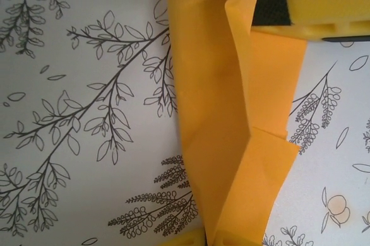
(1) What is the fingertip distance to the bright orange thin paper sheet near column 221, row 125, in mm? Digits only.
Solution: 44
